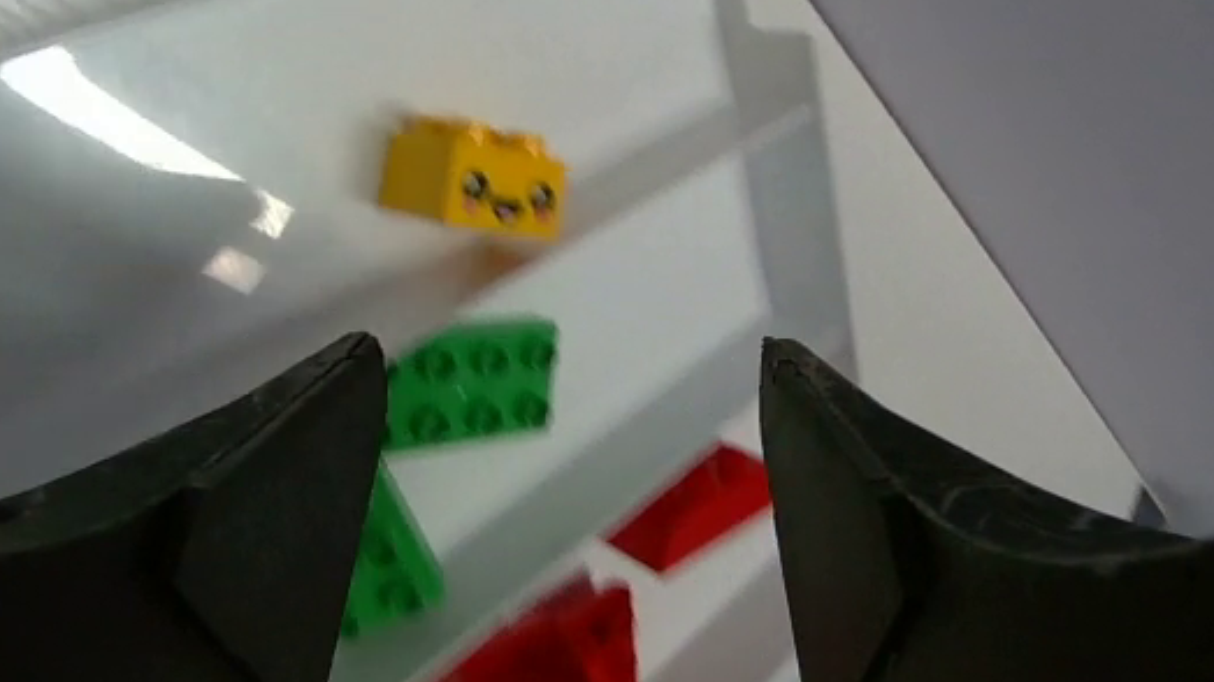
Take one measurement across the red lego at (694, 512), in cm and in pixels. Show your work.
Physical size ≈ 2.2 cm
Edges: (671, 484), (717, 540)
Size in the image = √((717 − 671)² + (540 − 484)²) = 72 px
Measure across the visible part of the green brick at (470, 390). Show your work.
Physical size ≈ 3.1 cm
Edges: (462, 324), (476, 439)
Size in the image = √((476 − 462)² + (439 − 324)²) = 116 px
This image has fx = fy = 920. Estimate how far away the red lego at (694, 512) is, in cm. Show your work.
Distance = focal length × physical size / size in the image = 920 × 2.2 / 72 = 28.1 cm
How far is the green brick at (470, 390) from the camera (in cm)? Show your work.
Distance = focal length × physical size / size in the image = 920 × 3.1 / 116 = 24.6 cm
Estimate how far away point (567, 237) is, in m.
0.255
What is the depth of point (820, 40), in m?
0.326
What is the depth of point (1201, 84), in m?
0.267
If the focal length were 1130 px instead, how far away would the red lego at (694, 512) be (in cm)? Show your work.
Distance = focal length × physical size / size in the image = 1130 × 2.2 / 72 = 34.5 cm
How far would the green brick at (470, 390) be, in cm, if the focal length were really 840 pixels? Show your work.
Distance = focal length × physical size / size in the image = 840 × 3.1 / 116 = 22.4 cm
